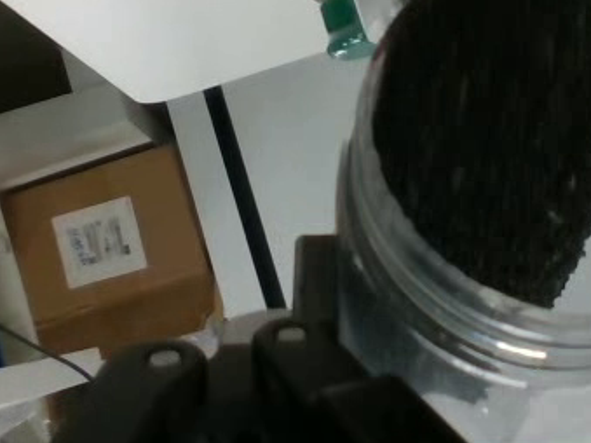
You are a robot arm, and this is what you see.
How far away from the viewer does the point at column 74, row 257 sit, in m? Depth: 1.35 m.
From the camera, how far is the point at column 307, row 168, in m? It's about 1.18 m away.
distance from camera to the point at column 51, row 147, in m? 1.22 m from the camera.
